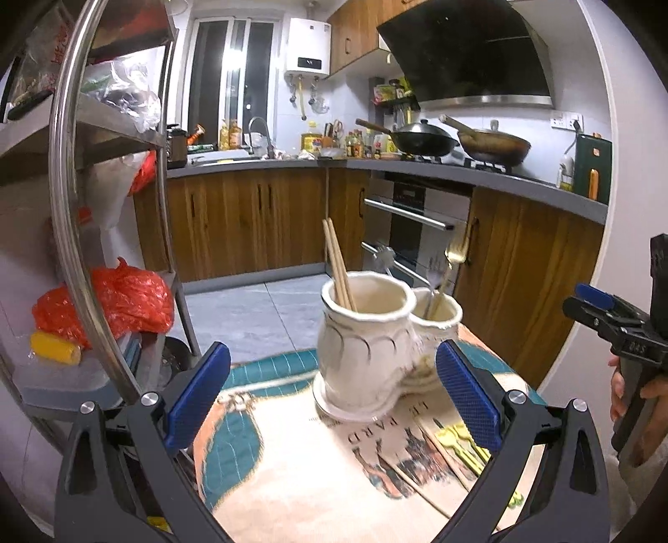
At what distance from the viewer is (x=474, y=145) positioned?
77.6 centimetres

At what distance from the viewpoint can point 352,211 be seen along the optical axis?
135.7 centimetres

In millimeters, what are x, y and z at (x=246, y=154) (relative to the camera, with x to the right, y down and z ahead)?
(-643, -903, 1725)

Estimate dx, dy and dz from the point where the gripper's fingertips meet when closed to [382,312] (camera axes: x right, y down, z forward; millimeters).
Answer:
(54, 5, 133)

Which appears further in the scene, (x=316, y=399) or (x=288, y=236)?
(x=288, y=236)

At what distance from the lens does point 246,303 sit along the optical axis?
1459 mm

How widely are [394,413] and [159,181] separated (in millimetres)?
806

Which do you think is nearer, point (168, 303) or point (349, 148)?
point (168, 303)

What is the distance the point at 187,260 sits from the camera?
1398 mm

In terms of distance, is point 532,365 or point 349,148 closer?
point 532,365

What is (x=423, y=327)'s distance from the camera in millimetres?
248

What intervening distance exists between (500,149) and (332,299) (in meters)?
0.897

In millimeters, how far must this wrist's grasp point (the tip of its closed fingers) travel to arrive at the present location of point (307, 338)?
1118

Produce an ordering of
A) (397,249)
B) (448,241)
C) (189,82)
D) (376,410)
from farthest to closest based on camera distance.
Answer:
(189,82) > (397,249) > (448,241) > (376,410)

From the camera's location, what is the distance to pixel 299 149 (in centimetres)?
188.4

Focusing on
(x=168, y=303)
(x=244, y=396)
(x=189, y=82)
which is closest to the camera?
(x=244, y=396)

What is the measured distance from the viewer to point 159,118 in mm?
360

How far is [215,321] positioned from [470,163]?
4.767 feet

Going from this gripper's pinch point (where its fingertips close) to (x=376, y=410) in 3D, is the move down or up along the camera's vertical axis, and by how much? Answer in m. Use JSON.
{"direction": "down", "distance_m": 0.116}

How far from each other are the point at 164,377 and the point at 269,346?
0.530 meters

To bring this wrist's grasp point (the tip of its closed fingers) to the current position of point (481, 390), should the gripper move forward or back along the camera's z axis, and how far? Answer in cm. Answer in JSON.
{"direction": "back", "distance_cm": 5.9}

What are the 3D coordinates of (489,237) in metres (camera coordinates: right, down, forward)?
(0.451, -0.106, 0.630)

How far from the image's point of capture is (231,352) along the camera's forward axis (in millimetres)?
1076

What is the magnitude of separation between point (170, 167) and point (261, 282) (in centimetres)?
97.2

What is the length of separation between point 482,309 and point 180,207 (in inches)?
60.16

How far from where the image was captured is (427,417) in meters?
0.262

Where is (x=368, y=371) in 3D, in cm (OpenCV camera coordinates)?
(3.2, 8.5, 21.2)
